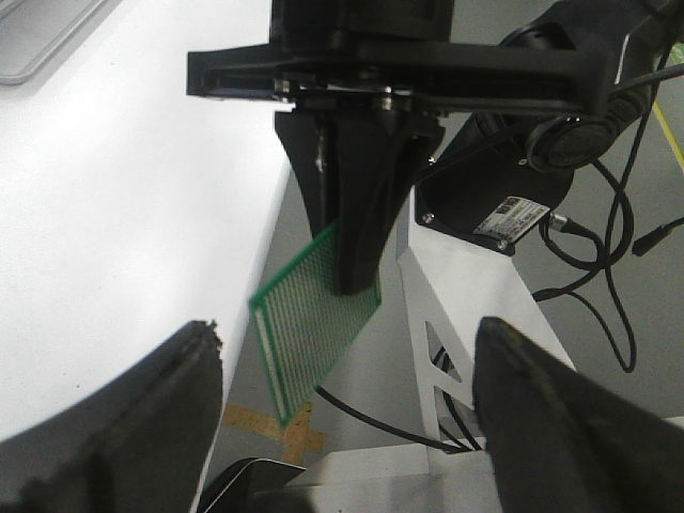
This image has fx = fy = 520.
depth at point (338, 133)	17.4 cm.
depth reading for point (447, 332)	40.3 cm.
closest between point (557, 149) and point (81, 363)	Point (81, 363).
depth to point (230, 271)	32.7 cm.
